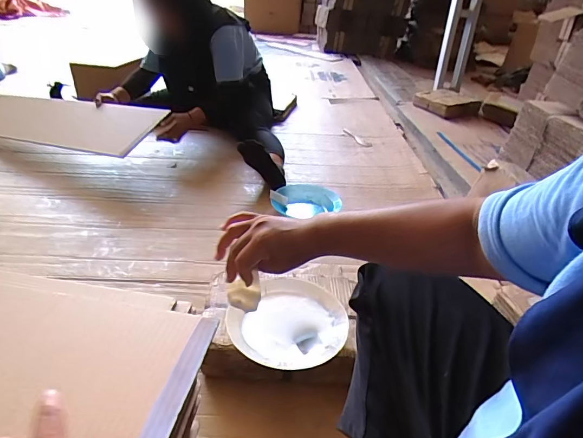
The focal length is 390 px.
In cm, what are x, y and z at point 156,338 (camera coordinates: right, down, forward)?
(-15.8, 14.0, 46.2)

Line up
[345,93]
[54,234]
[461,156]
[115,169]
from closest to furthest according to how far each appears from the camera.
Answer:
[54,234] → [115,169] → [461,156] → [345,93]

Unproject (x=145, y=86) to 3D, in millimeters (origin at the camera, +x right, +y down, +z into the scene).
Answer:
(-588, -533, 1589)

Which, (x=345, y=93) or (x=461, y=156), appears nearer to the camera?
(x=461, y=156)

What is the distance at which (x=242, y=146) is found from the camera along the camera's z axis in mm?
1229

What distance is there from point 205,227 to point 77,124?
0.720m

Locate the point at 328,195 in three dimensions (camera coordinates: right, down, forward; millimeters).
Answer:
(114, -73, 1230)

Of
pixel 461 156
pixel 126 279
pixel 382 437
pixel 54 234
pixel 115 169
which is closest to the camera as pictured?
pixel 382 437

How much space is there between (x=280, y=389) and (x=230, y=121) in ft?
3.963

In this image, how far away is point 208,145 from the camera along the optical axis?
1.544 metres

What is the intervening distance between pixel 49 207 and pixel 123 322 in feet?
2.792

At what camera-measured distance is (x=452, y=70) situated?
2366 millimetres

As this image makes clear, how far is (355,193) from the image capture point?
132.3 centimetres

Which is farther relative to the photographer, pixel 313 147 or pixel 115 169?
pixel 313 147

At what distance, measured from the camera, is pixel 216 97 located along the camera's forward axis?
1565 mm

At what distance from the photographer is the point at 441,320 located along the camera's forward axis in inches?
19.66

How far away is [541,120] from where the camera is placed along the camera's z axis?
1.029 metres

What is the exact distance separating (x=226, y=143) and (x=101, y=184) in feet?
1.797

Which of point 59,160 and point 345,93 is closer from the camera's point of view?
point 59,160

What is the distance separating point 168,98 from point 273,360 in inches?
52.79

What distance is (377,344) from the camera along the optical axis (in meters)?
0.540

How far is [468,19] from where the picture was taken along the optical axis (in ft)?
6.995

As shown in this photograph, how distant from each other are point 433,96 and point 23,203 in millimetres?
1793
